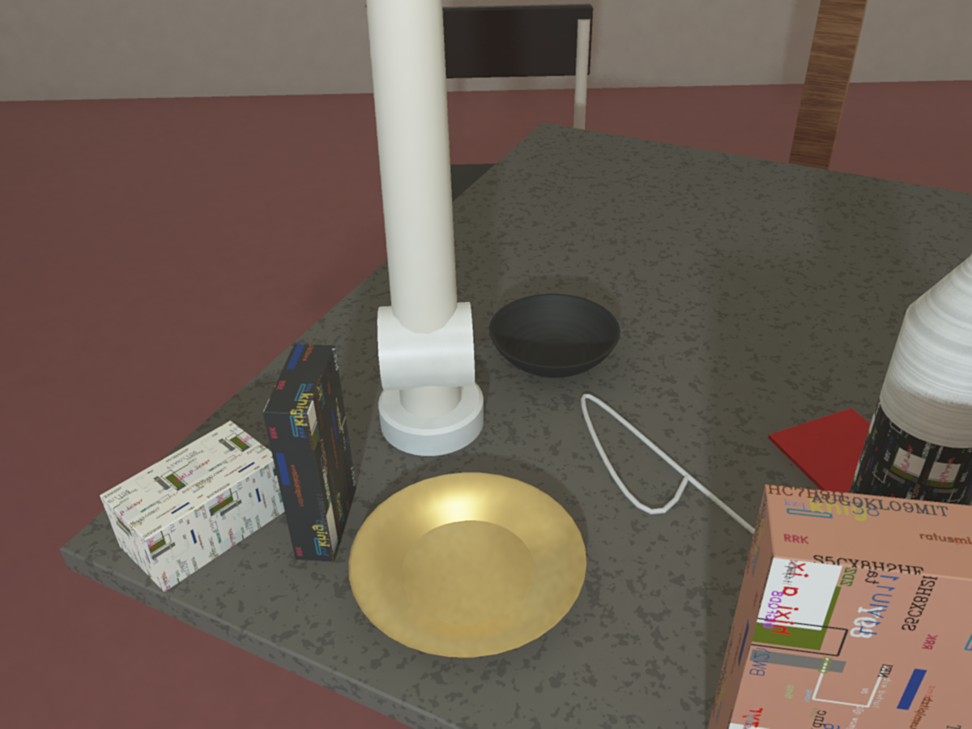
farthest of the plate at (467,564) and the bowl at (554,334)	the bowl
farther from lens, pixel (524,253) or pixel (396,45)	pixel (524,253)
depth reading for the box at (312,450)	27.4 inches
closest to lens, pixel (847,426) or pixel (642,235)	pixel (847,426)
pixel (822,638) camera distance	18.4 inches
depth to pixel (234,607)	29.1 inches
